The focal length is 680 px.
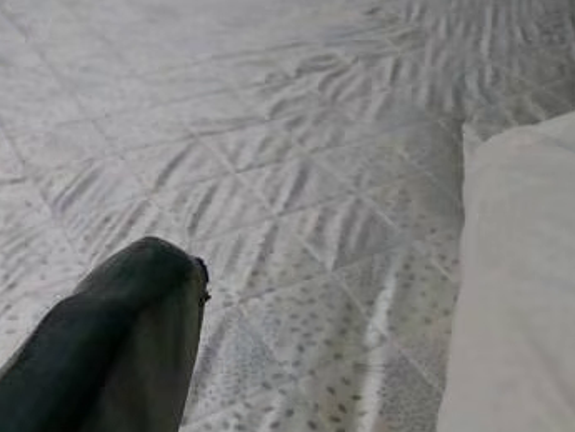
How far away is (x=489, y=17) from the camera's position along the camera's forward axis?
1.144 metres

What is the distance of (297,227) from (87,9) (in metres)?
0.688

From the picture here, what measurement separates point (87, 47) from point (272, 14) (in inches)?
11.90

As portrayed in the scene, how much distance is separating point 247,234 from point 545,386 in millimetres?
389

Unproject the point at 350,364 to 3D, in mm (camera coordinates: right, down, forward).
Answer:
(54, 124, 561)

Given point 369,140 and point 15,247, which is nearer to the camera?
point 15,247

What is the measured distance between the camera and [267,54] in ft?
3.420

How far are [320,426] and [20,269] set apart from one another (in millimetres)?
330

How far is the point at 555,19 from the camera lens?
112.9cm

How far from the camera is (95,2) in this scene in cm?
121.1

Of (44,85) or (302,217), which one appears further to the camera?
(44,85)

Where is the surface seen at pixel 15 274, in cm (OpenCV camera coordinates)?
(-24.7, 5.5, 66.0)

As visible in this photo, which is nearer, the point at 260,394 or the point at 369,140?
the point at 260,394

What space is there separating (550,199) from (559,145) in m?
0.095

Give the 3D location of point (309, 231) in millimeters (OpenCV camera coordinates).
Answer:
(24, 16, 703)

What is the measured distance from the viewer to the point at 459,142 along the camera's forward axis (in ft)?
2.751

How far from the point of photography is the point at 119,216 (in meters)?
0.729

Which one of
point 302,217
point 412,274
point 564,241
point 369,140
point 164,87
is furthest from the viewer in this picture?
point 164,87

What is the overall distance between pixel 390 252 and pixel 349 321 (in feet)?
0.342

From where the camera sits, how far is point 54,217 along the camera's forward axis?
729mm

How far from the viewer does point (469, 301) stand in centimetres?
49.1

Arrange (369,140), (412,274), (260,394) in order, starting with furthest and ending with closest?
(369,140), (412,274), (260,394)

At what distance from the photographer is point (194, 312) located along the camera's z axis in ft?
0.325
